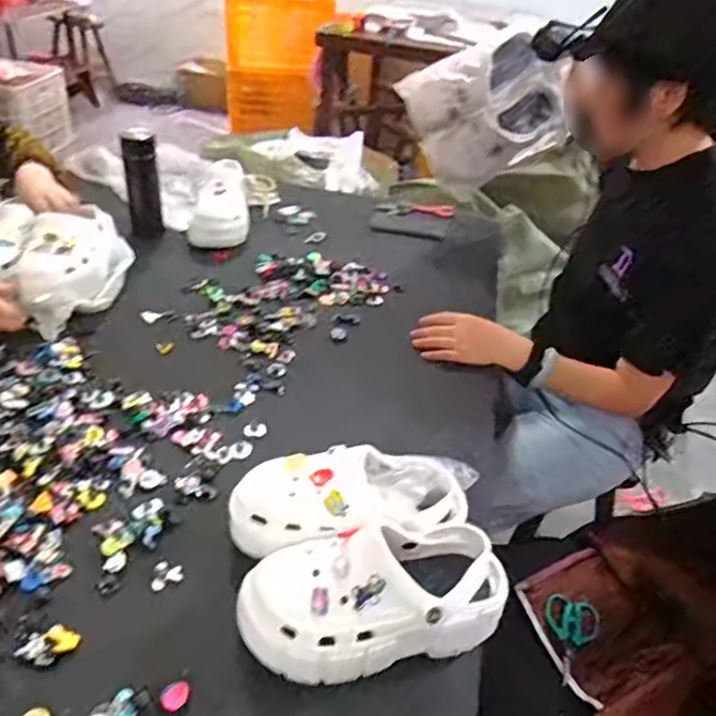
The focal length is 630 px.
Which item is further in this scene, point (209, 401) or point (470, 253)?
point (470, 253)

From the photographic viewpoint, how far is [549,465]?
1.111 meters

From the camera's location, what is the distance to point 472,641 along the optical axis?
2.003 feet

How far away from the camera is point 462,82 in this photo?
3.673ft

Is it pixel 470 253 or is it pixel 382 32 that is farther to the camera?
pixel 382 32

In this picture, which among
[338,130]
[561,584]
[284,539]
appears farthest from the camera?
[338,130]

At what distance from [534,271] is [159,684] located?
1.294 meters

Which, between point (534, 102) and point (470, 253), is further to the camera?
point (470, 253)

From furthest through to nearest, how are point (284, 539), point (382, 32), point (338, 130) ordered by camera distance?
point (338, 130) > point (382, 32) > point (284, 539)

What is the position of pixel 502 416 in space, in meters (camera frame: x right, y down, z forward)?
(0.249, 0.100, 1.088)

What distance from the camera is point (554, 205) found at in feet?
5.597

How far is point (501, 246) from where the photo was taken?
1573 mm

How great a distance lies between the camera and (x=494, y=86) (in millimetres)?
1140

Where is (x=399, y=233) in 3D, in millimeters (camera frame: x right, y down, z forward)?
(85, -257, 1308)

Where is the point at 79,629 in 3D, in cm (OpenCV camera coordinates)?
(-26.5, 25.9, 60.2)

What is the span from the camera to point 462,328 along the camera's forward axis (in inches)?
38.85

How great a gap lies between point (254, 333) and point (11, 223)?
436 millimetres

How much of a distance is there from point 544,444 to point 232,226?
2.205 ft

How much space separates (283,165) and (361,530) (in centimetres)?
113.2

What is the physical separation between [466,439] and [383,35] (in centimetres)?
193.8

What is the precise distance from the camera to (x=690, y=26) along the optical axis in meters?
0.818

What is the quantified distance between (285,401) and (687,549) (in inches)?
27.27

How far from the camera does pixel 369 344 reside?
3.545 ft
